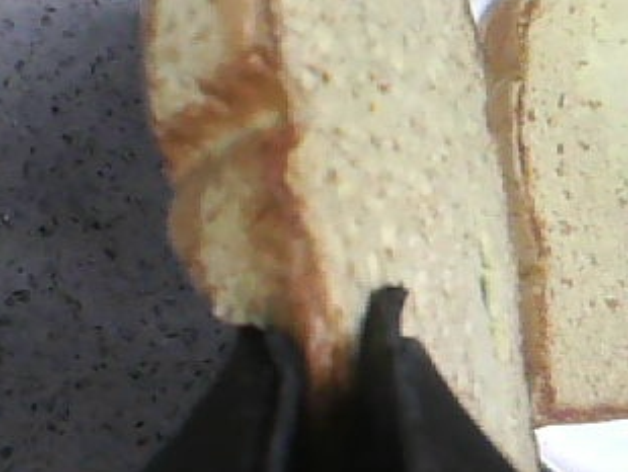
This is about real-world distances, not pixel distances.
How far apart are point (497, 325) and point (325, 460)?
52 millimetres

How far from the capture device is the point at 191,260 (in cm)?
12.4

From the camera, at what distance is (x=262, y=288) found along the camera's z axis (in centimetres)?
11.5

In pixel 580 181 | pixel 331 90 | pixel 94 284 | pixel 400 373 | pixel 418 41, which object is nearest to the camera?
pixel 400 373

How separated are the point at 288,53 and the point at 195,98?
0.043ft

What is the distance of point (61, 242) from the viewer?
0.750ft

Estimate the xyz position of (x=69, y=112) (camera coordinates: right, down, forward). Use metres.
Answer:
(-0.058, -0.029, 0.236)

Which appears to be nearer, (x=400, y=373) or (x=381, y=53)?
(x=400, y=373)

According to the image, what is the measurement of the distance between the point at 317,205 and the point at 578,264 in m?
0.18

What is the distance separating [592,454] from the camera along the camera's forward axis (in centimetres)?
28.7

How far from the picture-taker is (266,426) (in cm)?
9.4

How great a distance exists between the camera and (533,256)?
0.27 metres

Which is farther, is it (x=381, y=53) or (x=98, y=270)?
(x=98, y=270)

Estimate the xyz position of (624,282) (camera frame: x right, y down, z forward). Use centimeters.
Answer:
(9.0, 1.3, 28.7)

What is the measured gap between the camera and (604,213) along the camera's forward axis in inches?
11.34

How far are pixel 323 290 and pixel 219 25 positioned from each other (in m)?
0.04

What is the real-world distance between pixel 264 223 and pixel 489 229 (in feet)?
0.17

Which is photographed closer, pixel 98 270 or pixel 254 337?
pixel 254 337

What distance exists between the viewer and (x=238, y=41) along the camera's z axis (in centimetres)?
11.8

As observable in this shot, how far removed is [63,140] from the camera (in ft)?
0.77

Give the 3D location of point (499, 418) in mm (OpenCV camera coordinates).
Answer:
(27, 26, 145)

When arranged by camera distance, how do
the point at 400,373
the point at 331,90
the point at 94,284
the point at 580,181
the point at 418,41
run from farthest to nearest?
the point at 580,181 → the point at 94,284 → the point at 418,41 → the point at 331,90 → the point at 400,373

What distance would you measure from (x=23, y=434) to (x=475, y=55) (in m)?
0.12
